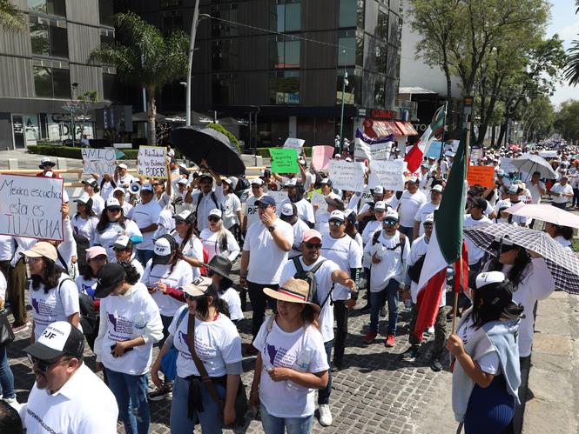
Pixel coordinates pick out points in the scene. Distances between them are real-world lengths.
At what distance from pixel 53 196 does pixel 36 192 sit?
0.27 meters

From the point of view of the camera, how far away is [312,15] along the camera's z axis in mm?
42076

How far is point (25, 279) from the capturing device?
707 cm

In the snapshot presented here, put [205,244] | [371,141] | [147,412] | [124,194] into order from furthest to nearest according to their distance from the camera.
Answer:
[371,141]
[124,194]
[205,244]
[147,412]

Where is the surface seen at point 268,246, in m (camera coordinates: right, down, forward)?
(-0.24, 0.35, 5.76)

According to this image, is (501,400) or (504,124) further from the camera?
(504,124)

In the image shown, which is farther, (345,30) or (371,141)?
(345,30)

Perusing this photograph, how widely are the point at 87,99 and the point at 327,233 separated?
3965 cm

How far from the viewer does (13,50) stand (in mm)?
36483

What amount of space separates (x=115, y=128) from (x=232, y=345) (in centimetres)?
3808

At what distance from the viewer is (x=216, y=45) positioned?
46.9 meters

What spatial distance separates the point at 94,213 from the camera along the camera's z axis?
8440 millimetres

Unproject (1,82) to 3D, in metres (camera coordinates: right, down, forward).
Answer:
(-20.63, -9.65, 35.83)

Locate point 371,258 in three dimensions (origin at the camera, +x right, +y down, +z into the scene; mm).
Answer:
(1087, 556, 6450)

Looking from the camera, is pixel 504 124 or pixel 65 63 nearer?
pixel 65 63

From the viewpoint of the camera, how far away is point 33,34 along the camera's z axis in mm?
37641

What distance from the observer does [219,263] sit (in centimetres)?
466

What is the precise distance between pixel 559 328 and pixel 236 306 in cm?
522

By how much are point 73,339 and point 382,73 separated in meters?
47.2

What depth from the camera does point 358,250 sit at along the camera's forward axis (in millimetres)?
5781

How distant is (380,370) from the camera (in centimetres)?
592

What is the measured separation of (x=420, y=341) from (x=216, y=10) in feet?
152

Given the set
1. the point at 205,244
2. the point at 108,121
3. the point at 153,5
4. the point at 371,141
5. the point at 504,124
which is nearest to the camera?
the point at 205,244
